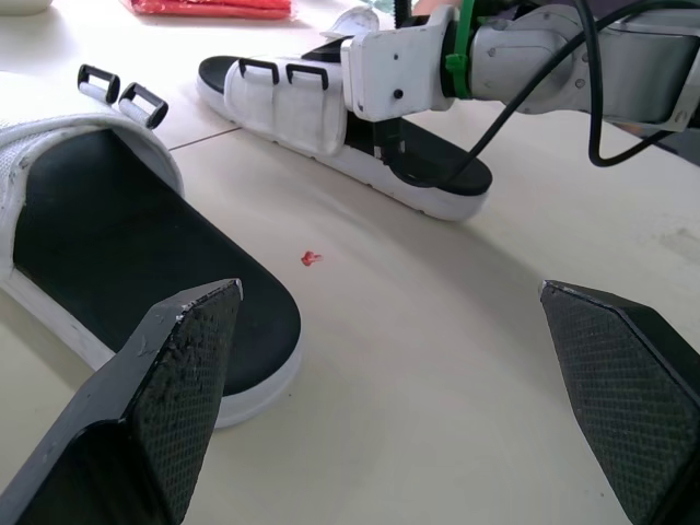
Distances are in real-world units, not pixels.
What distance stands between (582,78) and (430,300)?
0.458ft

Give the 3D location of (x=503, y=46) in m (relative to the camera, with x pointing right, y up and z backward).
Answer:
(0.081, 0.115, -0.230)

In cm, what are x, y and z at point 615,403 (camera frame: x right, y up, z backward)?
(4.4, -2.4, -7.2)

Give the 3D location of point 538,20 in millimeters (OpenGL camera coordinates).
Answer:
(96, 125, -221)

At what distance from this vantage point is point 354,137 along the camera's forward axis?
29.5 centimetres

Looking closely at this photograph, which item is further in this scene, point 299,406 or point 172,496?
point 299,406

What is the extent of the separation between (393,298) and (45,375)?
0.16 meters

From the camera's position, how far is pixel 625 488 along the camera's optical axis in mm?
71

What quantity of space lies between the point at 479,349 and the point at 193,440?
0.596 ft

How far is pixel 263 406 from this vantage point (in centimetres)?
16.7

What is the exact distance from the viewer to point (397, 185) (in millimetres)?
303

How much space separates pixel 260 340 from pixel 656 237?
0.37m

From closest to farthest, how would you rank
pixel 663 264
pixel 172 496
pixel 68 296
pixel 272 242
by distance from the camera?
pixel 172 496 < pixel 68 296 < pixel 272 242 < pixel 663 264

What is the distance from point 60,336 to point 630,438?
0.18m

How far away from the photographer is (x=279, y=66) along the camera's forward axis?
27.2cm

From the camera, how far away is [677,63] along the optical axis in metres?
0.20

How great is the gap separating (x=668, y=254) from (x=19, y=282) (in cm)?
44.1

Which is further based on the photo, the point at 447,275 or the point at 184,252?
the point at 447,275

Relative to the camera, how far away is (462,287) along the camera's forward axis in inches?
10.16

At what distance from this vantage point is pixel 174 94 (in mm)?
338

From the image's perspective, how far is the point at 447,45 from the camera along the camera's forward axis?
244 millimetres

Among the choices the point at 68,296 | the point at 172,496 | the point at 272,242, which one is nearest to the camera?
the point at 172,496

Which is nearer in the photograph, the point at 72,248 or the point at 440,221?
the point at 72,248
